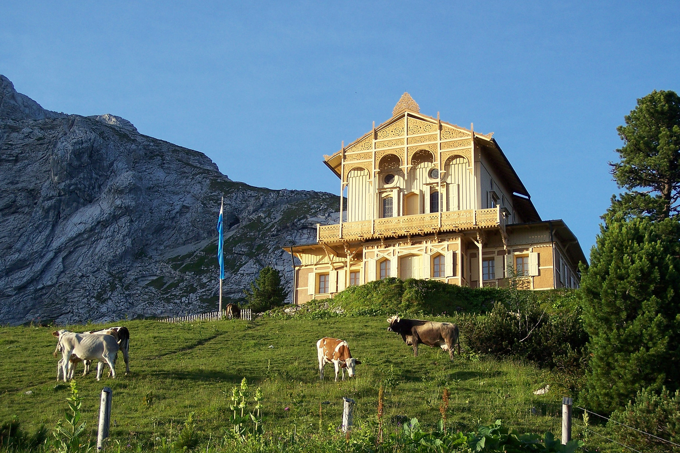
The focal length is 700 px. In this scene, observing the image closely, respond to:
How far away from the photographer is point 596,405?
676 inches

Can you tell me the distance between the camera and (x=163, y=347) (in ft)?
86.5

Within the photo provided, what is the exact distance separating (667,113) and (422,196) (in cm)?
1488

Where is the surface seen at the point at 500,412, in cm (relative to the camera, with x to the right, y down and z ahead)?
(377, 439, 1648)

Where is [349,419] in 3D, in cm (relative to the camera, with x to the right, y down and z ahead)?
(15, 314, 1138)

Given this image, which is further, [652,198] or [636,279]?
[652,198]

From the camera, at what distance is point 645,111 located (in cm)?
3838

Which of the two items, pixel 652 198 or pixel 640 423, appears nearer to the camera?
pixel 640 423

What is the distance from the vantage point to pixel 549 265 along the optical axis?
41188 mm

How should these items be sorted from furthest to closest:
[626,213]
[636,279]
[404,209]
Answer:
1. [404,209]
2. [626,213]
3. [636,279]

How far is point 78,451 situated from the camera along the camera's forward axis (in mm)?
9586

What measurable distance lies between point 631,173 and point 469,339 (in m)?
19.3

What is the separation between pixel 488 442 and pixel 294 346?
663 inches

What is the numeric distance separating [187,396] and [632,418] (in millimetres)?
10555

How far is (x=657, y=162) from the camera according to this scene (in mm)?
37312

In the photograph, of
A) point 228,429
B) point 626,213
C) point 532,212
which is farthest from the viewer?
point 532,212

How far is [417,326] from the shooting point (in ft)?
80.1

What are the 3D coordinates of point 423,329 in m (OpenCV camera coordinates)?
(2.90, 3.58, 24.19)

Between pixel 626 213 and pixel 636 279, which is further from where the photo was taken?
pixel 626 213

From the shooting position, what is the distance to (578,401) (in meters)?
18.0

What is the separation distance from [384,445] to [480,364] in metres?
13.0

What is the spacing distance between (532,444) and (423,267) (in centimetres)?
3227

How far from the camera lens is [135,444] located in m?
13.0
